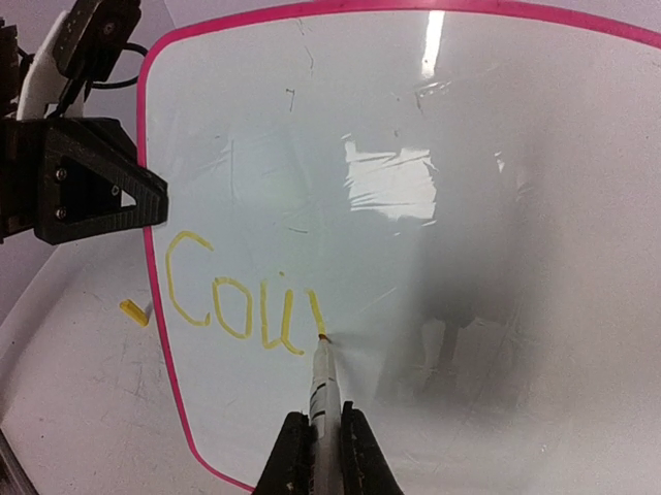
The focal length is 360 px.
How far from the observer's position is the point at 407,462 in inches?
6.16

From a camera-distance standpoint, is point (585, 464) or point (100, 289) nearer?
point (585, 464)

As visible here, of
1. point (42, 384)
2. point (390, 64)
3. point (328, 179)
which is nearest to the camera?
point (390, 64)

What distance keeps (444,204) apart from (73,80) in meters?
0.199

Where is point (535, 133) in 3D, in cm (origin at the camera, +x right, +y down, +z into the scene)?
(6.7, -3.6, 9.4)

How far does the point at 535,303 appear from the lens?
112 mm

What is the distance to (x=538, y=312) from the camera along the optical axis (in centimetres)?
11.2

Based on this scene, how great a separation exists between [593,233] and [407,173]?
6.9 centimetres

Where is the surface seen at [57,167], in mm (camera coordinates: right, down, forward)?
(-135, -42, 143)

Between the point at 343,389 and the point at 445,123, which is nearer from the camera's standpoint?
the point at 445,123

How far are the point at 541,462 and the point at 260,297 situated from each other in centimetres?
16.0

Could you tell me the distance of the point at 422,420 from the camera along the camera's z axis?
145 millimetres

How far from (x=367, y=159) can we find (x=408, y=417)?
0.372ft

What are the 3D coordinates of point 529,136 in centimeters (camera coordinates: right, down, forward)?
(6.5, -3.6, 9.6)

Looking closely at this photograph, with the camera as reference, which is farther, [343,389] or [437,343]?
[343,389]

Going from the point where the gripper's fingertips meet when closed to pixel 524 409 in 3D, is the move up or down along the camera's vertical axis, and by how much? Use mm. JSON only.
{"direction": "down", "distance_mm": 18}

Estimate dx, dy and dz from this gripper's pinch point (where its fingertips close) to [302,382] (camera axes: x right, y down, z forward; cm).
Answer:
(-1.2, 1.1, 6.6)

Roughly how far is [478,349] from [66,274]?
58.0 centimetres

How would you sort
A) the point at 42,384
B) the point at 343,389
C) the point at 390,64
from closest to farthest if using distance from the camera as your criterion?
the point at 390,64 < the point at 343,389 < the point at 42,384

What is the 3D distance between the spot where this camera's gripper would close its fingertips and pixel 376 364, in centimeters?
5.3

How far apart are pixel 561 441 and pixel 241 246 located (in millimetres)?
173

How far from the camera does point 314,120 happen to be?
119 millimetres

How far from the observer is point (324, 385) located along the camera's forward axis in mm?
107

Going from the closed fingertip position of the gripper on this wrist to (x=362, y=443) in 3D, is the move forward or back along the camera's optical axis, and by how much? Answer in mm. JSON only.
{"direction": "back", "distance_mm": 22}

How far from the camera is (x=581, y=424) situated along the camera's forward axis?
0.118 m

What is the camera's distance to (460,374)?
0.131 meters

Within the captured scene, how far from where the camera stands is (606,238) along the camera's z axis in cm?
9.5
